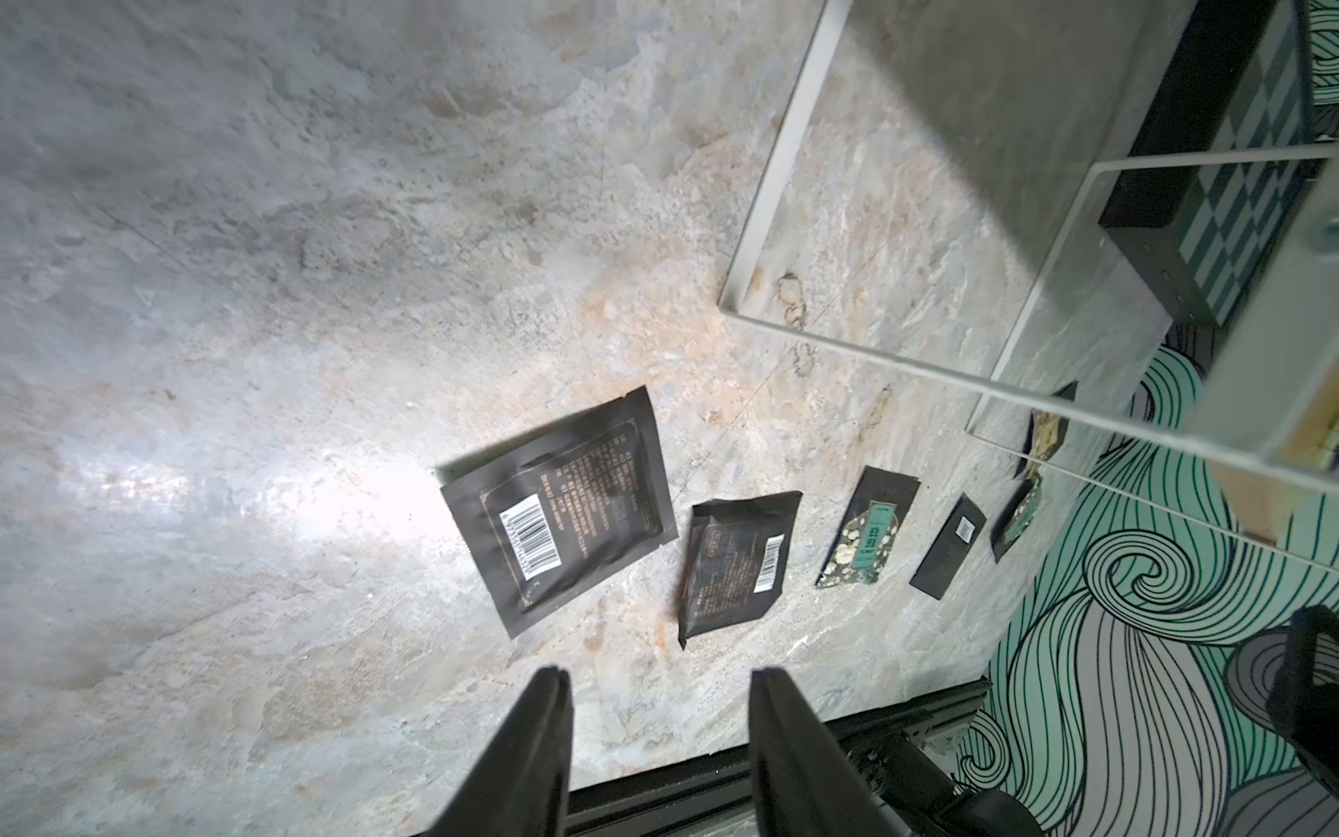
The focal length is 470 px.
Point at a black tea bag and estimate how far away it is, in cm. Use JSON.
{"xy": [886, 492], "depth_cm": 33.7}
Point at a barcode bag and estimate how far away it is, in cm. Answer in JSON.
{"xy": [560, 513], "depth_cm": 19.8}
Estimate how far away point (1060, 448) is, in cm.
50.6
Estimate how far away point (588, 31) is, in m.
0.148
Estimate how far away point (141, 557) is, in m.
0.134
